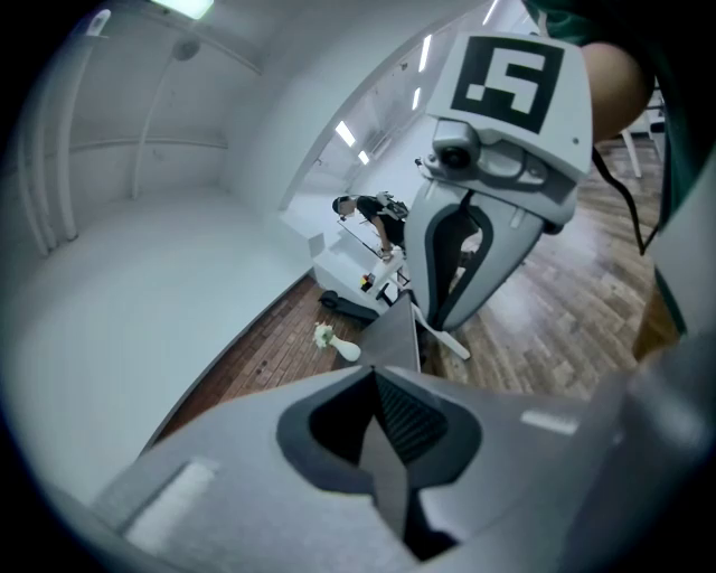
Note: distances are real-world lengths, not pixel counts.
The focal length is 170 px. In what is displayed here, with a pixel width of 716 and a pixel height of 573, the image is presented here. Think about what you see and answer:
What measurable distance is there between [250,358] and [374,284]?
1.388m

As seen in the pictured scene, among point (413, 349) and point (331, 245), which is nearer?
point (413, 349)

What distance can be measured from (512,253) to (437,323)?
7.1cm

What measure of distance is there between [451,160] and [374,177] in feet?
19.054

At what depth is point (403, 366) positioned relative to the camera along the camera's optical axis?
623 mm

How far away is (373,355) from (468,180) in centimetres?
92.4

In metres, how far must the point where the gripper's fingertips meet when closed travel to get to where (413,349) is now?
0.616

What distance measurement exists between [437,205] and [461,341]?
5.030 feet

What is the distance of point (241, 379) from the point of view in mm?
793

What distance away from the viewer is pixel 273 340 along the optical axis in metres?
1.102

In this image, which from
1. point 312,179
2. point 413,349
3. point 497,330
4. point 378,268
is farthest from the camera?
point 312,179

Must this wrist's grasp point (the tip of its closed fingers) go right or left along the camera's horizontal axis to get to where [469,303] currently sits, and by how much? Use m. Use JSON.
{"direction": "right", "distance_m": 0.064}

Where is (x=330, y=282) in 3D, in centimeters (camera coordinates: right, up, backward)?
(-34.9, 0.4, -184.2)

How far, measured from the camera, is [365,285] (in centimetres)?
195.1

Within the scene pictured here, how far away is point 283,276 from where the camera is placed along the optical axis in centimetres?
140.5

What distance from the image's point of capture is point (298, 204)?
9.065 ft

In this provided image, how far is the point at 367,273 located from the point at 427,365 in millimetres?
1634

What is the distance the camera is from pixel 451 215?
10.5cm

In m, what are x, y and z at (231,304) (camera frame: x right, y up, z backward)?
(-0.853, -0.144, -0.933)

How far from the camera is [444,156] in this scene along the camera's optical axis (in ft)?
0.246

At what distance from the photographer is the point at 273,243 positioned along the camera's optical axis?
1598 millimetres

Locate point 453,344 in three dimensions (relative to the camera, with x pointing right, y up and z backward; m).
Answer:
(0.661, -0.444, -1.096)

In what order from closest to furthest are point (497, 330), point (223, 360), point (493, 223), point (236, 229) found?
point (493, 223)
point (223, 360)
point (497, 330)
point (236, 229)

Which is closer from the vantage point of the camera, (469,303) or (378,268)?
(469,303)

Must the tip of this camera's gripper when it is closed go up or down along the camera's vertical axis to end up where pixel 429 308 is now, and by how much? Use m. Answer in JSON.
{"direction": "up", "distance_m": 0.034}

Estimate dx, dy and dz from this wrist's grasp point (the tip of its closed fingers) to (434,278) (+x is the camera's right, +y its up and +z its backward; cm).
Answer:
(4.6, 5.7, -0.9)

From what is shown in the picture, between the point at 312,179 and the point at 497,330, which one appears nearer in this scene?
the point at 497,330
